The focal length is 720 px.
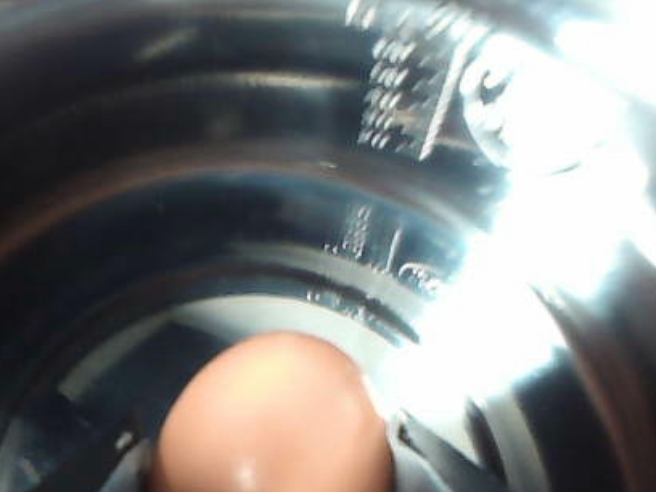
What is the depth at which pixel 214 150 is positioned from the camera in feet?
0.64

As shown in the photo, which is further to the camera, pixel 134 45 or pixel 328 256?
pixel 328 256

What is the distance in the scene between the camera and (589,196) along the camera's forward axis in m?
0.16

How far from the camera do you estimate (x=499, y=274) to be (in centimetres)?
18.7

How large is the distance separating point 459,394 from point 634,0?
0.12 meters

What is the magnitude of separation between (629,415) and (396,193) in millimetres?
75

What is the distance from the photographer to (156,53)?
16.8cm

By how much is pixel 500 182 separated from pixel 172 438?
9.7cm

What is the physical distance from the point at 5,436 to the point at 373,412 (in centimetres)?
13.0

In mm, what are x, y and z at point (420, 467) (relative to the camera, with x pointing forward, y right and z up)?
(109, 14, -33)

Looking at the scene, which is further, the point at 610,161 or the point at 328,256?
the point at 328,256

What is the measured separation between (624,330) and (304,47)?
95 millimetres

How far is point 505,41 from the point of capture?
148mm

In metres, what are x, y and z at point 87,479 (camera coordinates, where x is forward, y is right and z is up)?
(0.097, -0.033, -0.033)

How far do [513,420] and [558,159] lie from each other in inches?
3.03

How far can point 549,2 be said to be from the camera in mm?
139

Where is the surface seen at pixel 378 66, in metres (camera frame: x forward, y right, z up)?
(0.165, 0.011, 0.039)

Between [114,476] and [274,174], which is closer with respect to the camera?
[114,476]

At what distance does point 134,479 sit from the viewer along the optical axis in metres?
0.11

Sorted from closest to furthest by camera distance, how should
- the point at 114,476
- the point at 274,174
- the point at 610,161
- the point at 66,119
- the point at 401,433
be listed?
1. the point at 114,476
2. the point at 401,433
3. the point at 610,161
4. the point at 66,119
5. the point at 274,174

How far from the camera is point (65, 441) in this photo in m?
0.20

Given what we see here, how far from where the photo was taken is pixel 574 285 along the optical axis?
0.17 meters

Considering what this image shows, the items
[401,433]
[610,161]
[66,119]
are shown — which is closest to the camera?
[401,433]
